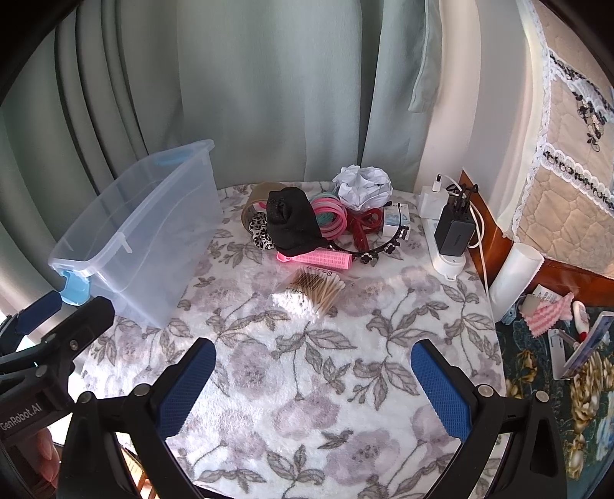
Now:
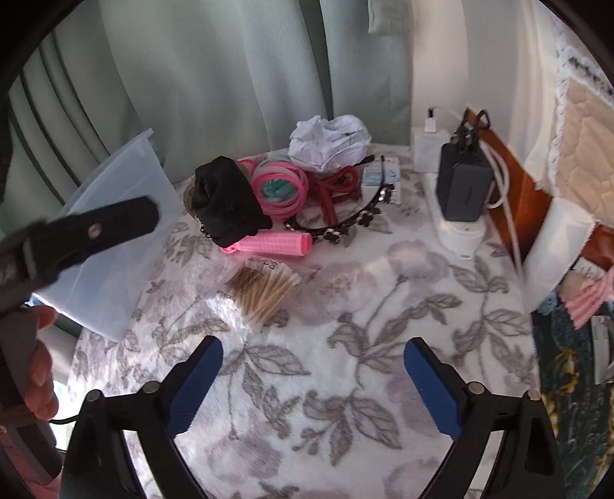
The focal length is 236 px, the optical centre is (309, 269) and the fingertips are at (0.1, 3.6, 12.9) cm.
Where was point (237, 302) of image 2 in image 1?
[307, 297]
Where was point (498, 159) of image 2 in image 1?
[479, 216]
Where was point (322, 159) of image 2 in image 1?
[359, 201]
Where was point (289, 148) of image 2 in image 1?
[339, 189]
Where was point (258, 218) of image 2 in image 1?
[320, 239]
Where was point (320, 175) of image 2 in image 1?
[356, 212]
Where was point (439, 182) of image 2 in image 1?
[438, 228]
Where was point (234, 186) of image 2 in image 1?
[306, 213]
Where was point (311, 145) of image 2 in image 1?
[354, 190]
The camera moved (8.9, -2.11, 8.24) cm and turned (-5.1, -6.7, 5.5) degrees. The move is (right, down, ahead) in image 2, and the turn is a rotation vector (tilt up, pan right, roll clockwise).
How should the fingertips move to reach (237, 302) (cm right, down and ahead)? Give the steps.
Same point in image 1: (307, 297)
Lens distortion: small
Without the rotation = (307, 297) rotated by (5.1, 6.7, -5.5) degrees = (336, 275)
Parallax in x = 336 - 237 = 99 px
Pixels from centre = 336 - 309 = 27 px
Depth = (focal length * move right - pixels from centre * move ahead) / parallax = (236 * 8.9 - 27 * 8.24) / 99 = (2100.4 - 222.48) / 99 = 1877.92 / 99 = 19.0 cm
Right of the camera ~ -6.0 cm
Down from the camera ~ 2.8 cm
From the fingertips = (right, down, depth) - fingertips = (-6.0, 2.8, 19.0) - (0.1, 3.6, 12.9) = (-6.1, -0.8, 6.1) cm
Between the fingers? no
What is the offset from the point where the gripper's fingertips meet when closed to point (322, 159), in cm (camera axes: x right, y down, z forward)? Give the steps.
Same point in image 1: (359, 201)
Lens distortion: small
Without the rotation = (359, 201) rotated by (5.1, 6.7, -5.5) degrees = (382, 169)
Parallax in x = 382 - 322 = 60 px
Pixels from centre = 382 - 309 = 73 px
Depth = (focal length * move right - pixels from centre * move ahead) / parallax = (236 * 8.9 - 73 * 8.24) / 60 = (2100.4 - 601.52) / 60 = 1498.88 / 60 = 25.0 cm
Right of the camera ~ 1.5 cm
Down from the camera ~ -12.5 cm
From the fingertips = (right, down, depth) - fingertips = (1.5, -12.5, 25.0) - (0.1, 3.6, 12.9) = (1.4, -16.1, 12.1) cm
Between the fingers? no
